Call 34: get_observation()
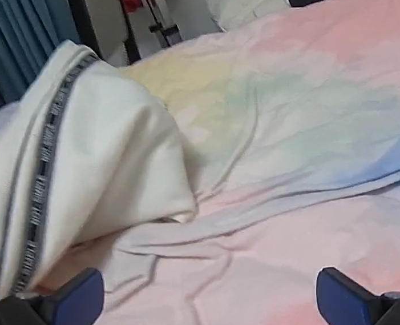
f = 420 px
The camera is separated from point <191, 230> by 31.6 cm.
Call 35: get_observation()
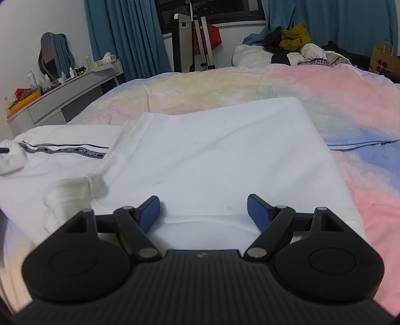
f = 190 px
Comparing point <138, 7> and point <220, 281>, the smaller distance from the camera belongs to point <220, 281>.
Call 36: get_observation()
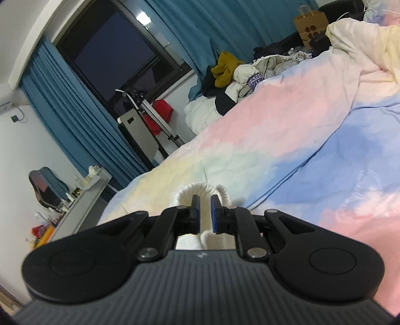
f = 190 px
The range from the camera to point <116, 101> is 185.9 cm.
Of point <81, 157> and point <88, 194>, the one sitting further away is point <81, 157>.
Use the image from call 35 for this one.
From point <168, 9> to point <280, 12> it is 111.7 cm.
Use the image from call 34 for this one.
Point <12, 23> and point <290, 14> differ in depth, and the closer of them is point <290, 14>.
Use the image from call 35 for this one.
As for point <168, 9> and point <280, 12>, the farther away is point <168, 9>.
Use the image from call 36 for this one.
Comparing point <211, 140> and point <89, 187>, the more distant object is point <89, 187>.
